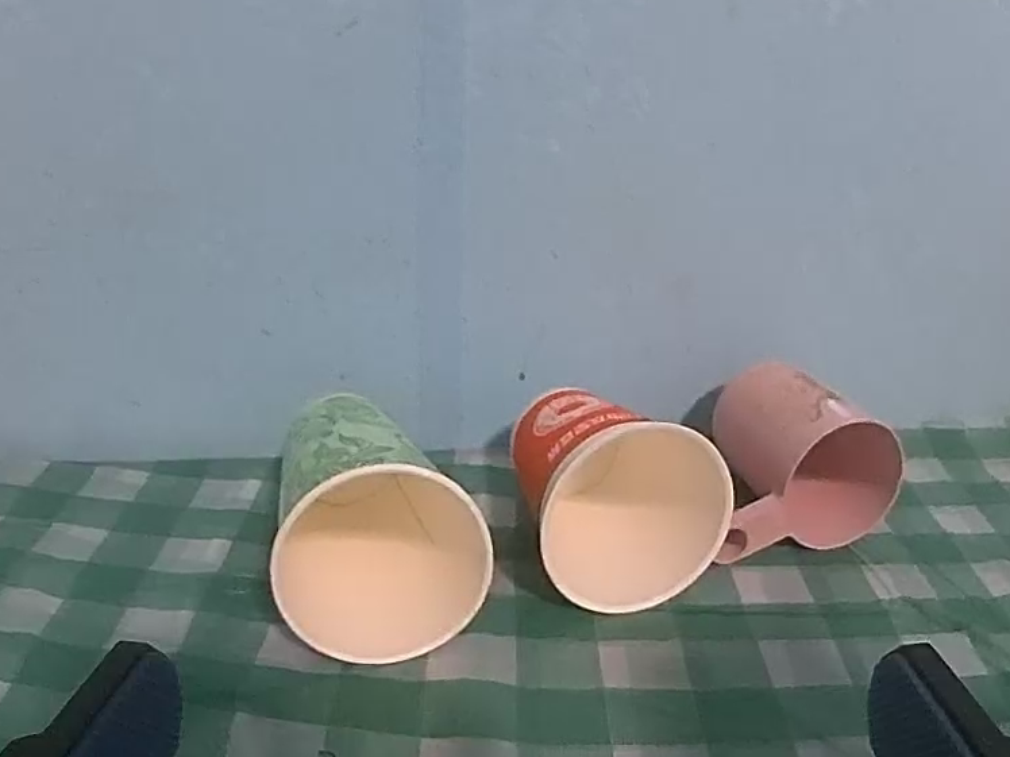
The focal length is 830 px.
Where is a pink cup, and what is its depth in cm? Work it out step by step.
Position in the image: (798, 417)
Endpoints: (805, 372), (812, 546)
Size in the image = √((812 - 805)² + (546 - 372)²) = 174 px
Actual size ≈ 9.0 cm
Distance from the camera = focal length · actual size / size in the image = 830 · 9.0 / 174 = 42.9 cm
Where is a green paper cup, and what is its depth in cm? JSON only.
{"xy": [386, 552], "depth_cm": 36.6}
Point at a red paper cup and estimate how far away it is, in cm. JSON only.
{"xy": [633, 503], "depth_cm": 38.9}
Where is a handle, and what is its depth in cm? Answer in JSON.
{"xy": [754, 528], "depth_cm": 38.6}
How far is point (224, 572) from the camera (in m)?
0.366
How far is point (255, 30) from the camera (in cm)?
37.5
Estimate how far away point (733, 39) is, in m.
0.404
